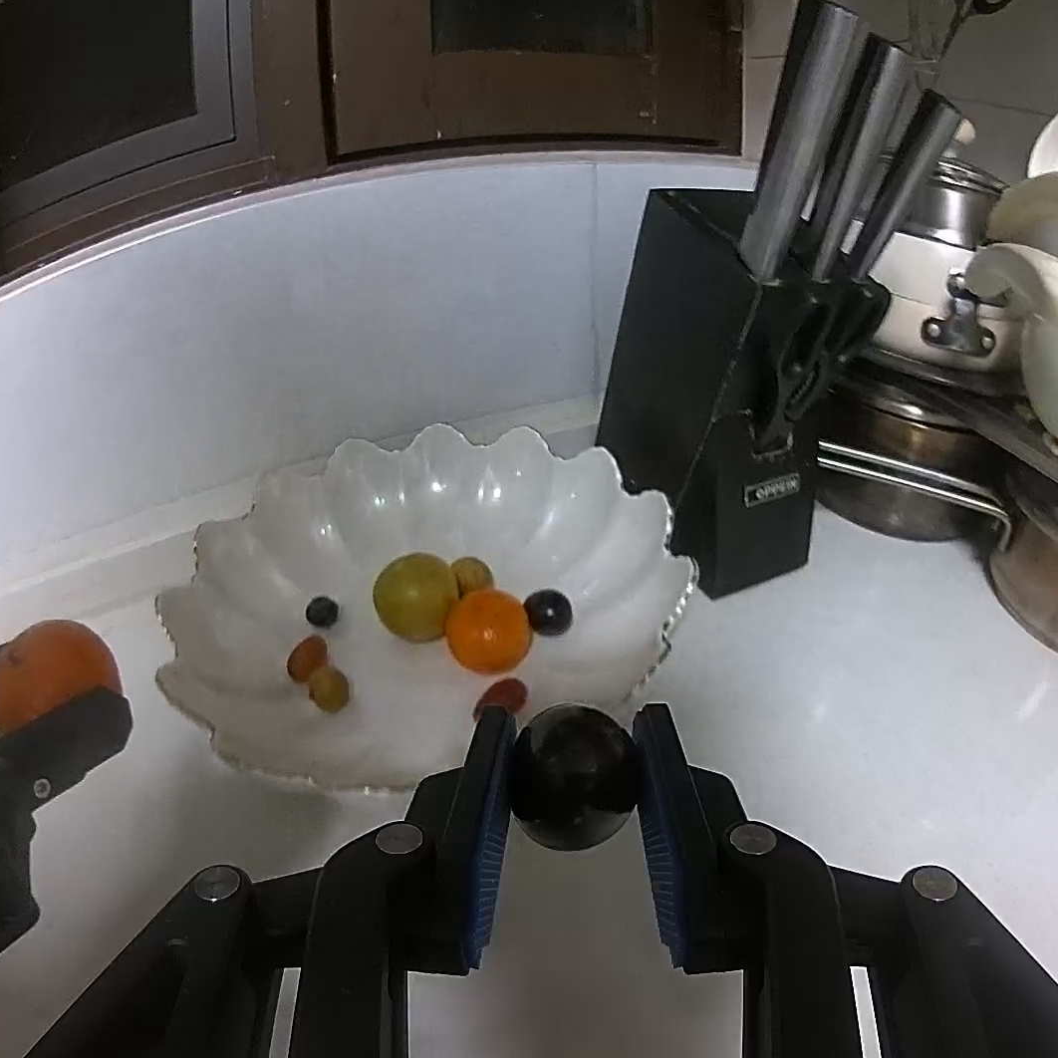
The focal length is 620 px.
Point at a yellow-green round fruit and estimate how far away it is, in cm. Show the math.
Location: (415, 596)
Edge pixels: (395, 634), (432, 555)
Size in the image = sqrt((432 - 395)^2 + (634 - 555)^2) = 87 px
Physical size: about 4.8 cm
Distance = focal length * physical size / size in the image = 620 * 4.8 / 87 = 34.2 cm
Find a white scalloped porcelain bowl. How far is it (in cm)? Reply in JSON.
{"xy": [247, 556], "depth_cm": 34.5}
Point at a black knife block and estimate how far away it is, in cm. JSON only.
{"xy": [711, 428], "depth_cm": 32.0}
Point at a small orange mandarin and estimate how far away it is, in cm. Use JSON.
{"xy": [490, 632], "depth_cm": 30.7}
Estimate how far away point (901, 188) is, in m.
0.217
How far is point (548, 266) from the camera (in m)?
0.405
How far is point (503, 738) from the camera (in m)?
0.104
